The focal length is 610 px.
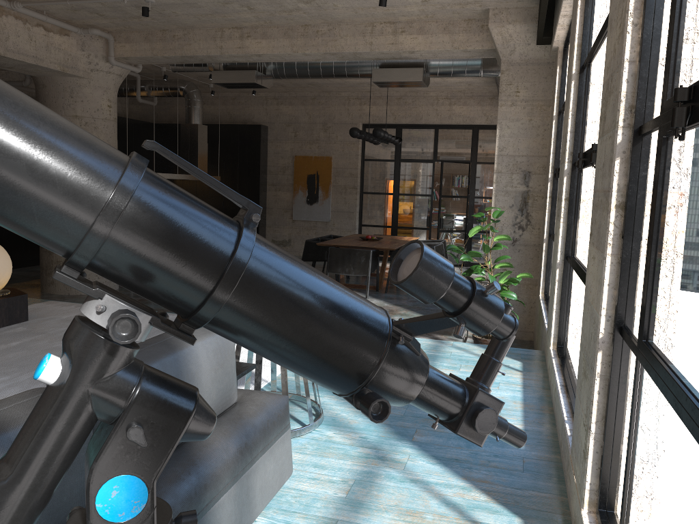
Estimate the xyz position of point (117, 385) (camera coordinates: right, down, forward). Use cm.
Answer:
(-19, 10, 49)

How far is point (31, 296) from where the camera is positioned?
8424 millimetres

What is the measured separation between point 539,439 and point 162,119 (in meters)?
13.9

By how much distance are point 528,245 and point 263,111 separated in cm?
905

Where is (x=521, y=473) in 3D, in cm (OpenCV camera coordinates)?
(76, 94, 268)

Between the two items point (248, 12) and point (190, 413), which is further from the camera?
point (248, 12)

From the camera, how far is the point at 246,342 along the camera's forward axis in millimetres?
537

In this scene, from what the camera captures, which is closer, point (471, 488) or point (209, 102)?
point (471, 488)

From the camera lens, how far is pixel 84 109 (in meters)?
8.40

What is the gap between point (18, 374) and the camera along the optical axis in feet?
12.2

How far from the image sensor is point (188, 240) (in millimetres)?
483

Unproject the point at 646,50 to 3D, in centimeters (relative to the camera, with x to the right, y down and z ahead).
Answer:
(89, -64, 182)

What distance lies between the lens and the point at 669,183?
4.82 ft

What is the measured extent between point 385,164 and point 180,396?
13559 mm

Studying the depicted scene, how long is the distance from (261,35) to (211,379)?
6506 mm

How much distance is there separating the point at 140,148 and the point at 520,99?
1001cm

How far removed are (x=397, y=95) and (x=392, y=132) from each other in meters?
0.82

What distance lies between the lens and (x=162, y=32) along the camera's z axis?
8.05 metres

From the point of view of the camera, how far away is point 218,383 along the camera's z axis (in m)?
2.16

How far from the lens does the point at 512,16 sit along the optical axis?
21.3 ft

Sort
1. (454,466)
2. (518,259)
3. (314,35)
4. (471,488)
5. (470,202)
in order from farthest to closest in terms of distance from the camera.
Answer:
(470,202) → (314,35) → (518,259) → (454,466) → (471,488)

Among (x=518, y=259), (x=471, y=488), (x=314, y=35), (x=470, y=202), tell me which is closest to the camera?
(x=471, y=488)

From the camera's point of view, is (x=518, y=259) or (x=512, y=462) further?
(x=518, y=259)
